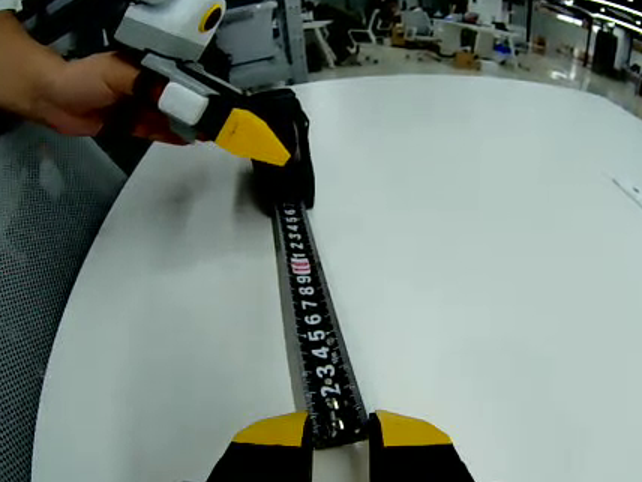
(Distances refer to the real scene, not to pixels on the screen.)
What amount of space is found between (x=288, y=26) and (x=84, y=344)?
3.434 ft

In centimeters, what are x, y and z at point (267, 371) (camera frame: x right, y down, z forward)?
(-2.7, 6.4, 14.7)

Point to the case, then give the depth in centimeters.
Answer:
(284, 168), 22.7 centimeters

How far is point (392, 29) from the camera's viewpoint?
4221mm

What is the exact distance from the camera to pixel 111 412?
0.432 ft

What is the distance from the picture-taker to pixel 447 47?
3708 mm

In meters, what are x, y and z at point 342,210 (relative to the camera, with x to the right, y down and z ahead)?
(0.016, -0.022, 0.232)

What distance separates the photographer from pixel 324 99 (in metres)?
0.457

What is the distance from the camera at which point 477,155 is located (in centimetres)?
27.7

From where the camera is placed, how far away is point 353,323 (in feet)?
0.533

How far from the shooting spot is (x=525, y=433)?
0.103m

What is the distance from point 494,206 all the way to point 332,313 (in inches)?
6.21

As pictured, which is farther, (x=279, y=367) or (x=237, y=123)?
(x=237, y=123)

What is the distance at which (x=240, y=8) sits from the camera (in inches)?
37.70

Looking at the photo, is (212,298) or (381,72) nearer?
(212,298)

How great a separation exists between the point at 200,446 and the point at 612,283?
10.65 inches

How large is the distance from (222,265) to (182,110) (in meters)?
0.105

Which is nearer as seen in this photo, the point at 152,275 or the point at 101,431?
the point at 101,431
